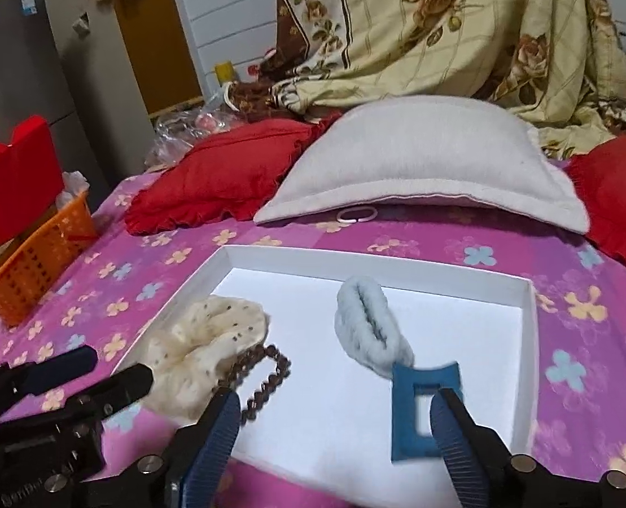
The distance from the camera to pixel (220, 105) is 96 cm.
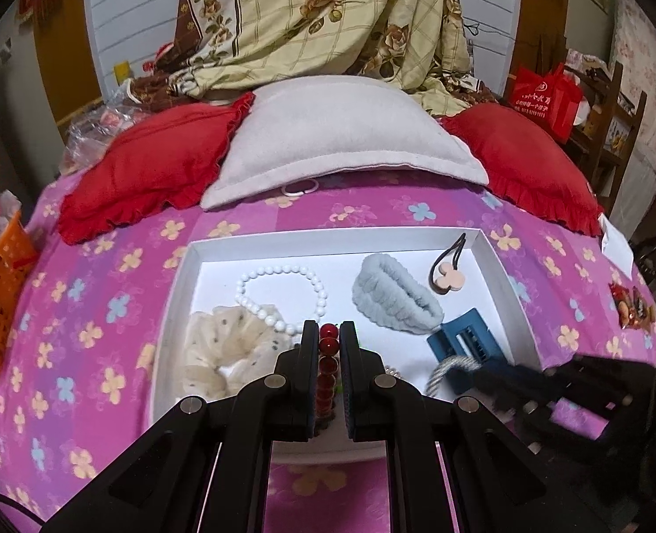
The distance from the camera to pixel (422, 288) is 22 cm.
